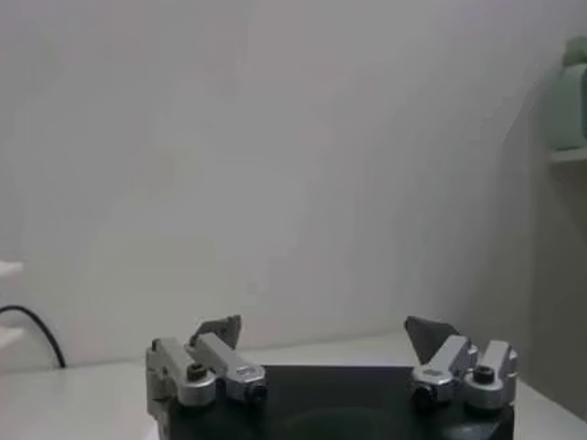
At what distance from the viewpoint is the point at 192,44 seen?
65.0 centimetres

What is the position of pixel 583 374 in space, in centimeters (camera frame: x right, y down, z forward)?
(54.2, 28.8, 78.5)

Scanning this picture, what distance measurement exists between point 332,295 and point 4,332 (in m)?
0.45

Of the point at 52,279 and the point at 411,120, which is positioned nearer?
the point at 52,279

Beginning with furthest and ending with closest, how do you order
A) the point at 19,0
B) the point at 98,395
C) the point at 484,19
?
the point at 484,19, the point at 19,0, the point at 98,395

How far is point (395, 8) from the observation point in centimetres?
69.6

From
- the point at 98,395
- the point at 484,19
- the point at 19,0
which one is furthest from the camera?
the point at 484,19

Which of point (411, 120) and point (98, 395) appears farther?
point (411, 120)

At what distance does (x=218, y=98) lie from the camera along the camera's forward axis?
2.165 feet

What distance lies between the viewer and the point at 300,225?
690 mm

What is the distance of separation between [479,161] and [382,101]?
0.20m

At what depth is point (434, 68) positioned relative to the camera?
2.336ft

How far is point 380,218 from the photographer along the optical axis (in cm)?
70.9

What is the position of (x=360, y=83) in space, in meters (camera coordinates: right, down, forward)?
(0.108, -0.218, 0.693)

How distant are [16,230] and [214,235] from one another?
0.28 meters

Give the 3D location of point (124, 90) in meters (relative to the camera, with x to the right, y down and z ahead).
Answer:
(-0.246, -0.190, 0.639)

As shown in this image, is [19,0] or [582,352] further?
[582,352]

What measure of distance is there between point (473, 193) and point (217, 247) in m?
0.44

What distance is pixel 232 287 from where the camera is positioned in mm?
678

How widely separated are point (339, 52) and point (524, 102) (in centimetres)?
34.0

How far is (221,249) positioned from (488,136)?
19.20 inches

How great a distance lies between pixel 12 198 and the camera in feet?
2.06

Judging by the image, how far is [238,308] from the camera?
0.68 metres
